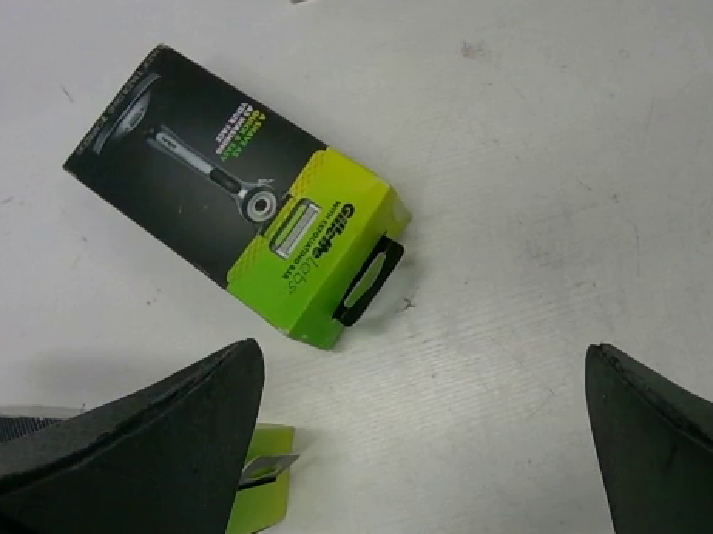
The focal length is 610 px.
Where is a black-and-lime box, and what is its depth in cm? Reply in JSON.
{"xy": [261, 206], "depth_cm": 33.1}
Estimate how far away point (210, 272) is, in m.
0.327
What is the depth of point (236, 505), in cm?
28.9
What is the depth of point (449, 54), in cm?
39.4
